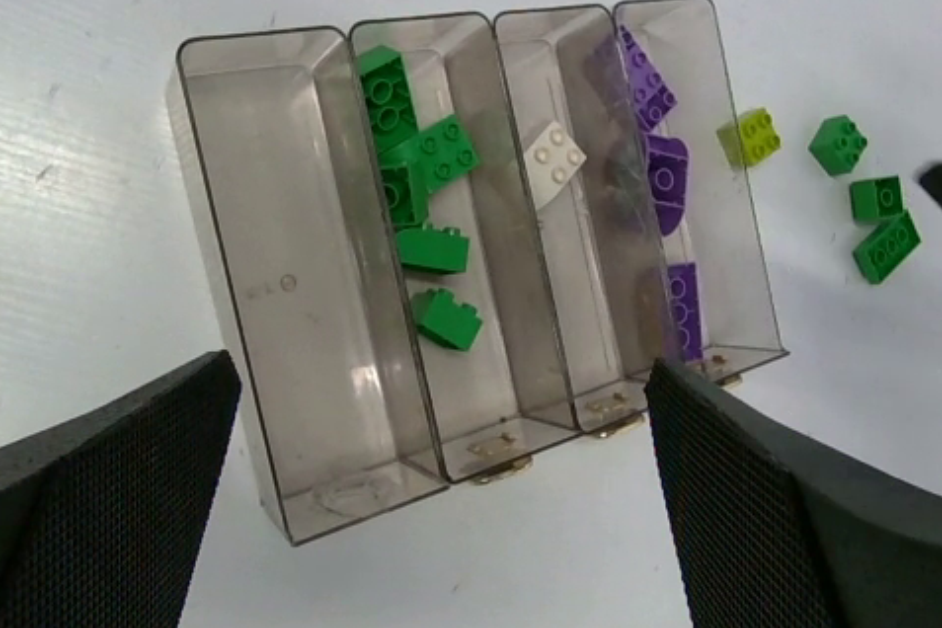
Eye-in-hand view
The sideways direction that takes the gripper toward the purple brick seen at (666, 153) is right.
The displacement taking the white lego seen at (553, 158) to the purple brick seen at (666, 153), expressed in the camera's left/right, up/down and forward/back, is 7.2 cm to the right, 0.7 cm up and 2.0 cm forward.
